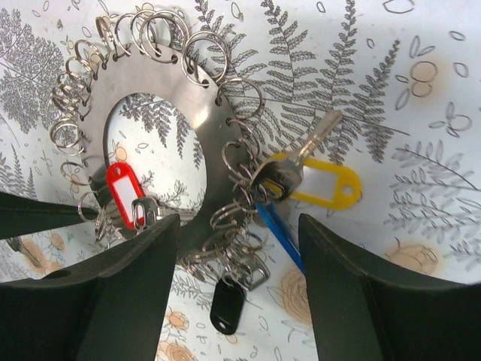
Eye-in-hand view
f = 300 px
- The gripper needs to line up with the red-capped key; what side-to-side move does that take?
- My estimate is 3.1 in left.
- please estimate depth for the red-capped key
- Approximately 8.0 in.
